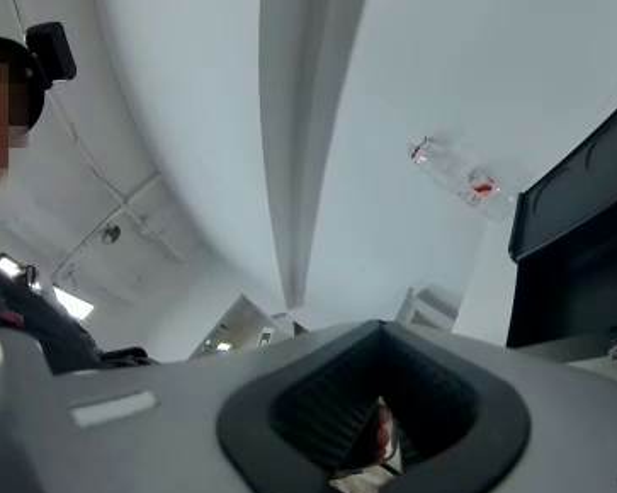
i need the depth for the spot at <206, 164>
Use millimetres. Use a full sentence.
The estimated depth of the spot at <206, 164> from the camera is 1212 mm.
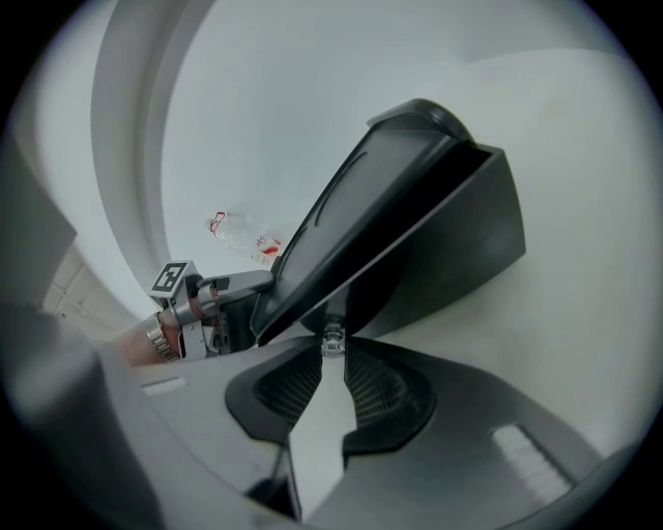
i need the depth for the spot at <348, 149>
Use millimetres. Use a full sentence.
The estimated depth of the spot at <348, 149> from the camera is 304 mm.
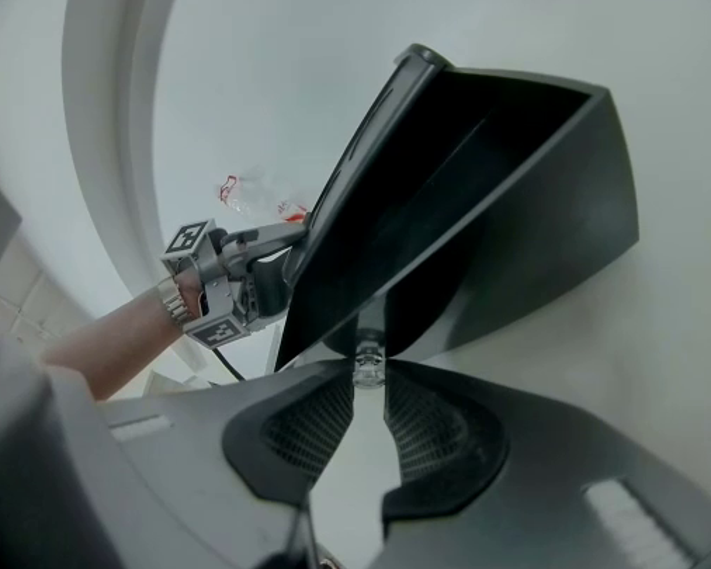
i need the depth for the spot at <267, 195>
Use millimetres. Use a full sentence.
The estimated depth of the spot at <267, 195> from the camera is 501 mm.
